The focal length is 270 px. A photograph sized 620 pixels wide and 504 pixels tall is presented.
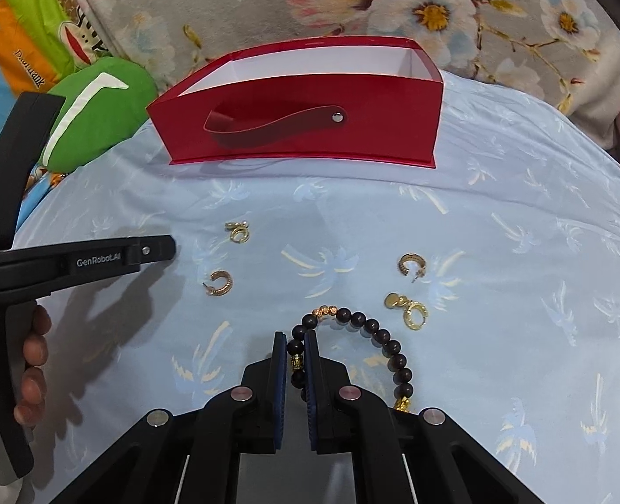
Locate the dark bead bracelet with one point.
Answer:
(375, 330)

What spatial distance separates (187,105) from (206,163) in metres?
0.077

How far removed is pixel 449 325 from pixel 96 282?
0.279 meters

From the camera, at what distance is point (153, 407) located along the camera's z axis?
4.69 inches

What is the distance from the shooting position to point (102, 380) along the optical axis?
12.9cm

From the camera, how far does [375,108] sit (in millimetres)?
218

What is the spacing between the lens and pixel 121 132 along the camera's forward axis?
0.482m

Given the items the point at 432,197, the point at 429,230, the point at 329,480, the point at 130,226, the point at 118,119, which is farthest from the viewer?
the point at 118,119

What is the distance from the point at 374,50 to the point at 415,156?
0.252m

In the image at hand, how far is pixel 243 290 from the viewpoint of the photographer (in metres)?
0.170

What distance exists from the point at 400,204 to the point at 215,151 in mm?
220

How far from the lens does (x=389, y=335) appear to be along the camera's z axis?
13.4 centimetres

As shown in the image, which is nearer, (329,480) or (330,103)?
(329,480)

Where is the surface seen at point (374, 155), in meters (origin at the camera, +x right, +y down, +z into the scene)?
(0.066, -0.099, 0.261)

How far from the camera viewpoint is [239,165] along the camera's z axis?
0.281 metres

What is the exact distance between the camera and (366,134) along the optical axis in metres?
0.244

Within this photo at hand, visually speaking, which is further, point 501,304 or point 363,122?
point 363,122

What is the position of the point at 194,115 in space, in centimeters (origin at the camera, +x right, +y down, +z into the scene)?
(-12.6, -15.6, 25.7)
